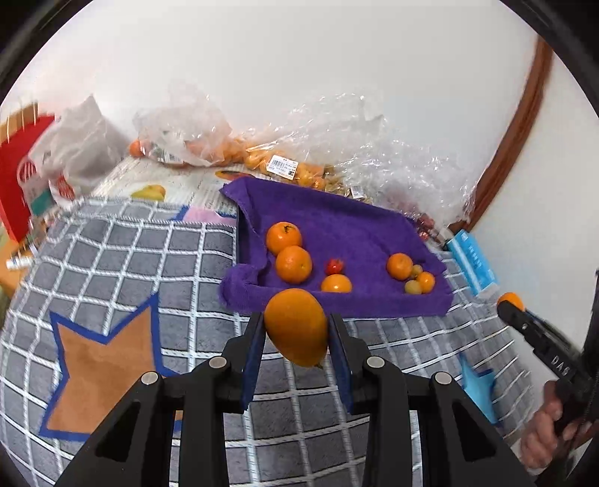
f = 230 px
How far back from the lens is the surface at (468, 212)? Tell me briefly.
Approximately 49.7 centimetres.
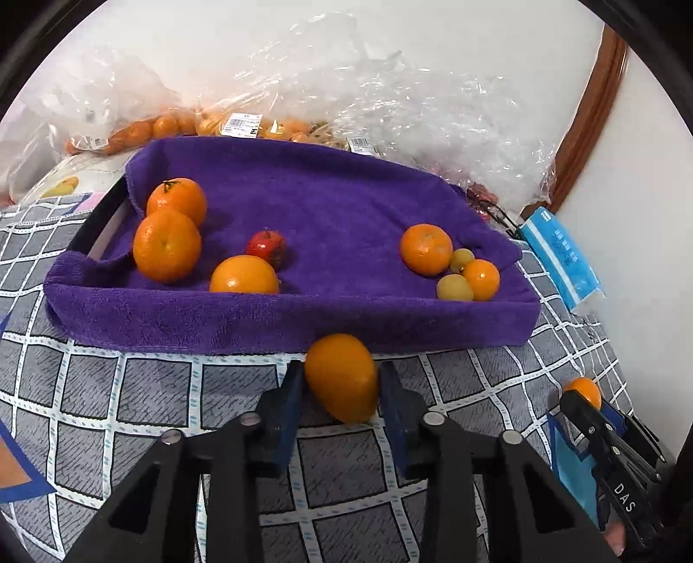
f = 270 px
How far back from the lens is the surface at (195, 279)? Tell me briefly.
Approximately 13.6 centimetres.
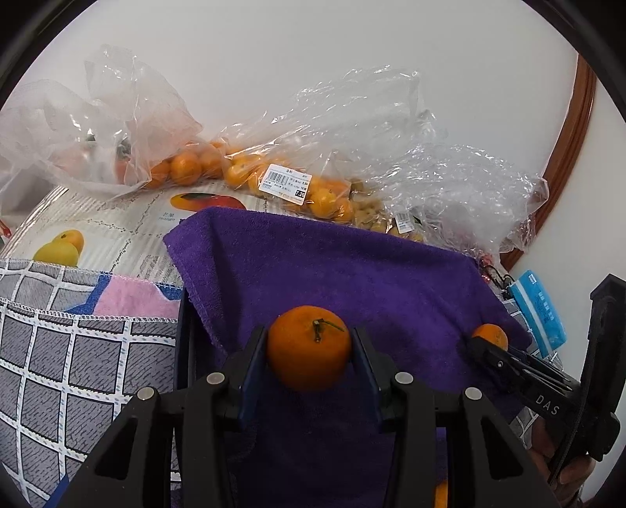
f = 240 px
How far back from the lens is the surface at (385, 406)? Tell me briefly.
Approximately 6.9 centimetres.
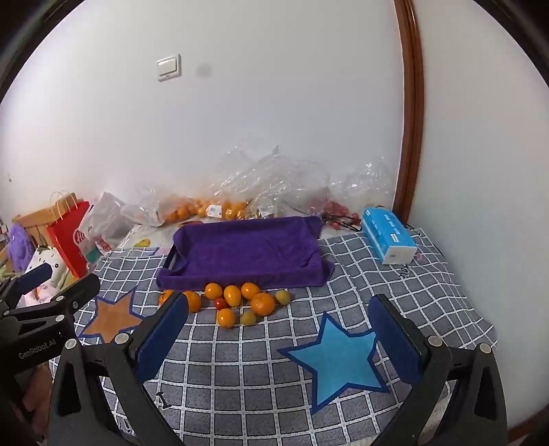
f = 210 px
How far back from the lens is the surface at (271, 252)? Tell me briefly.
Approximately 48.7 centimetres.
